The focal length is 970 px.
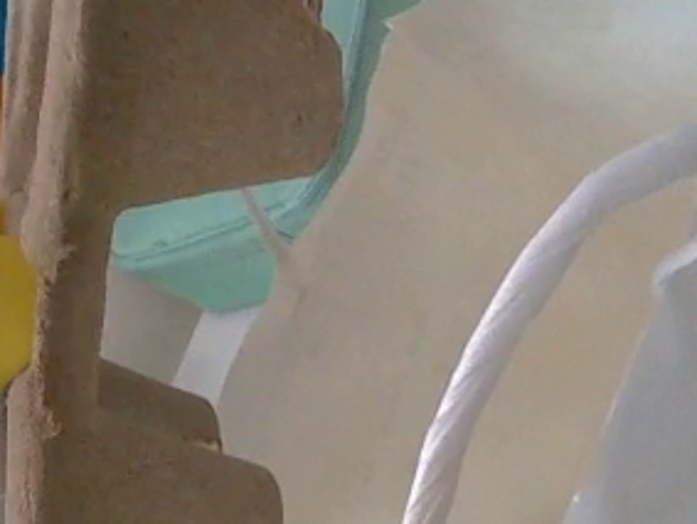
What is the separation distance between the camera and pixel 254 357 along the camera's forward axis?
0.917ft

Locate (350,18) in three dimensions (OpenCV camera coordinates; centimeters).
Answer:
(0.2, -15.2, 63.3)

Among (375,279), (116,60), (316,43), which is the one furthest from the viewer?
(375,279)

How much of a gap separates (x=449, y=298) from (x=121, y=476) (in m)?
0.15

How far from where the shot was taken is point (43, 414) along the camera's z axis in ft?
0.41

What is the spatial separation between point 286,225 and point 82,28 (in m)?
0.50

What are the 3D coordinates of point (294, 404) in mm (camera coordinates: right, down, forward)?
(-16, 41, 278)

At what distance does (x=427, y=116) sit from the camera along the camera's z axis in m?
0.26

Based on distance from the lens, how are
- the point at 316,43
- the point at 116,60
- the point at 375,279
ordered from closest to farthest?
1. the point at 116,60
2. the point at 316,43
3. the point at 375,279

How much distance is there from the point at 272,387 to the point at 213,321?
0.51 m

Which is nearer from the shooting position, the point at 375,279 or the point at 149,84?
the point at 149,84

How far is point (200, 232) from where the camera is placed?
2.192 ft

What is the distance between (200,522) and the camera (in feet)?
0.47

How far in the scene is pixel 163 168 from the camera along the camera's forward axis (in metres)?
0.13

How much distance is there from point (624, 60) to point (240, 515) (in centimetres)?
14.2

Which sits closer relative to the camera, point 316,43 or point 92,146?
point 92,146

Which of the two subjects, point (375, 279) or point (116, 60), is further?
point (375, 279)

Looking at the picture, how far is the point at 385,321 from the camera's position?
0.902 feet

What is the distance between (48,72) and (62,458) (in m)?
0.05

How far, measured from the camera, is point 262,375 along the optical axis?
10.98 inches

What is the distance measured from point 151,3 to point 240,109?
0.78 inches

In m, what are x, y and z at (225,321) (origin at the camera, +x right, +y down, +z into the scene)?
(-0.097, 0.048, 0.768)

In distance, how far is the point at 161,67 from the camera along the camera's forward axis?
0.12 metres
